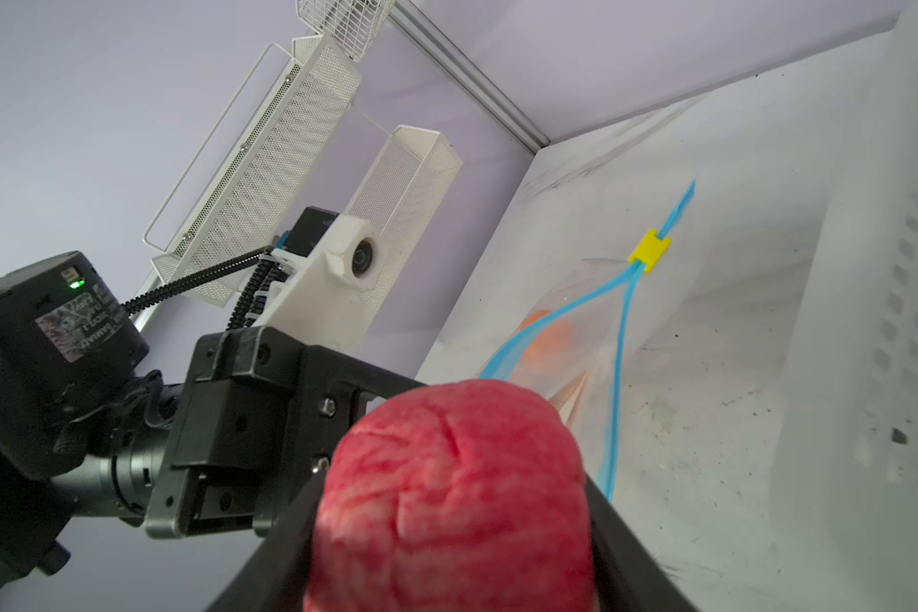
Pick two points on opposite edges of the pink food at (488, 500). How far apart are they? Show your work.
Real size: about 4.9 cm
Edge pixels: (322, 500), (585, 500)
Apparent size = 585 - 322 = 263 px
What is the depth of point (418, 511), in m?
0.06
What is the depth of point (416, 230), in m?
0.53
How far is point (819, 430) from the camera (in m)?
0.12
